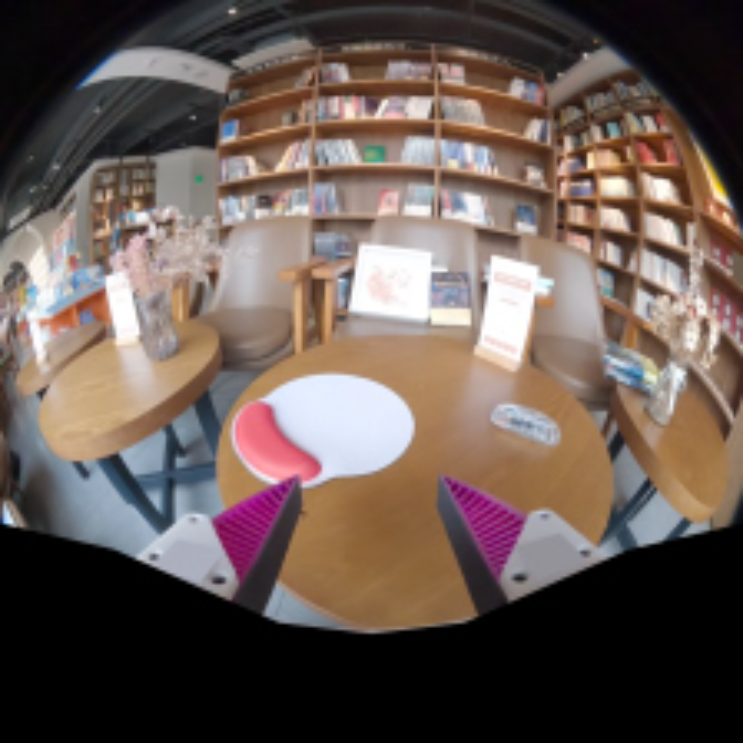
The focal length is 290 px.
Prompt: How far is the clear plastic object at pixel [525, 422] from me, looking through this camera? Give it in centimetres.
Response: 39.1

